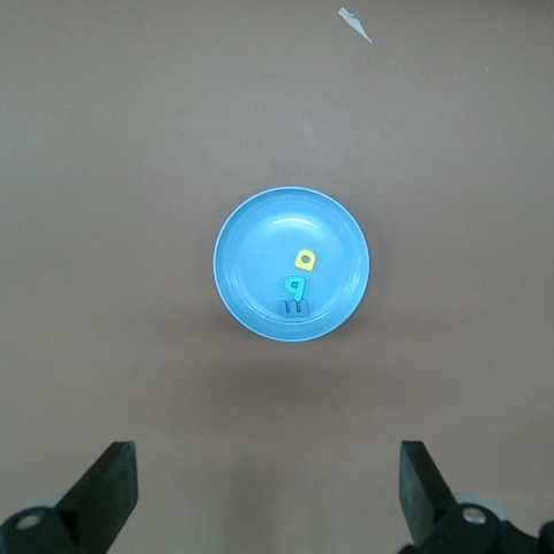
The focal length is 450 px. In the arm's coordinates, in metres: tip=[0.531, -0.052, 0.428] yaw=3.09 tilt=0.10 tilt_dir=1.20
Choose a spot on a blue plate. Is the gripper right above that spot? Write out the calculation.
Blue plate: pixel (290, 262)
Spot straight below the gripper: (300, 270)
Gap right in the picture ≈ -0.013 m
Gap up in the picture ≈ 0.010 m
Picture right, in the arm's axes = (cos(yaw), sin(yaw)) = (cos(3.09), sin(3.09)) = (-0.999, 0.052)
Picture up, in the arm's axes = (-sin(yaw), cos(yaw)) = (-0.052, -0.999)
Move = gap right × picture right + gap up × picture up = -0.013 × (-0.999, 0.052) + 0.010 × (-0.052, -0.999) = (0.012, -0.011) m
Goal = tip + move = (0.531, -0.052) + (0.012, -0.011) = (0.543, -0.063) m
Distance to move = √(0.012² + (-0.011)²) = 0.016 m
Lined up (within 0.02 m)? 0.016 < 0.02, so yes
